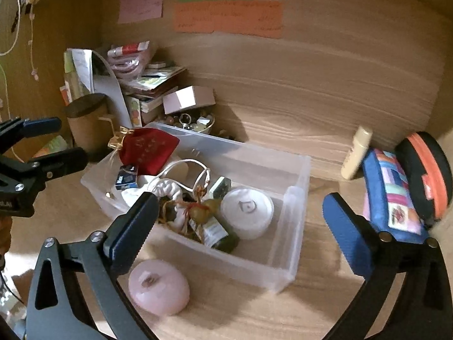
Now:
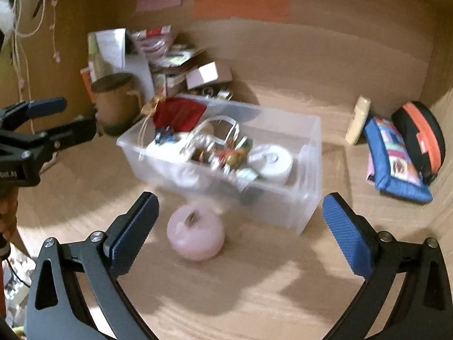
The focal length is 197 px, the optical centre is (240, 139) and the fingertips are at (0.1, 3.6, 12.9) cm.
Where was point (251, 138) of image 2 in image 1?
[229, 176]
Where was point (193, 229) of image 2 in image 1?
[152, 289]
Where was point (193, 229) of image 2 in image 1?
[153, 289]
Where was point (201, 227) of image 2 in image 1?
[163, 285]
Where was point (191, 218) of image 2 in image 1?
[149, 280]
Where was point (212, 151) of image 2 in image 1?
[176, 201]
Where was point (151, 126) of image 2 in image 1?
[117, 163]
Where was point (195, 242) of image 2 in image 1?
[157, 299]
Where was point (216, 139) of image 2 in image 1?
[182, 187]
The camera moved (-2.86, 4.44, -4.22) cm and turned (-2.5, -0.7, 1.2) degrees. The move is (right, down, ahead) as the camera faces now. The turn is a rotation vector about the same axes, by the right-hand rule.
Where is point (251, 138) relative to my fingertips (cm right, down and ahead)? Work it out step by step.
In image 1: (229, 176)
Lens distortion: small
With the camera's turn undone = (229, 176) rotated by (2.5, 0.7, -1.2) degrees = (232, 167)
Disparity in y = 167 - 138 = 29 px
Pixels from centre = 167 - 139 = 28 px
Depth = (focal length * move down - pixels from centre * move ahead) / disparity = (197 * 4.44 - 28 * (-4.22)) / 29 = (874.68 - (-118.16)) / 29 = 992.84 / 29 = 34.2 cm
Right of the camera: about 2.0 cm
Down from the camera: about -0.3 cm
From the fingertips = (right, down, depth) - fingertips = (2.0, -0.3, 34.2) - (0.1, 3.6, 12.9) = (1.9, -3.9, 21.3) cm
Between the fingers? no
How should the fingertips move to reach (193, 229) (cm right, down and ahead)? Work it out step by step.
In image 1: (152, 289)
Lens distortion: too large to triangulate
Estimated depth: about 17.3 cm
Right of the camera: about -4.6 cm
Down from the camera: about 8.7 cm
From the fingertips = (right, down, depth) - fingertips = (-4.6, 8.7, 17.3) - (0.1, 3.6, 12.9) = (-4.7, 5.1, 4.4) cm
Between the fingers? no
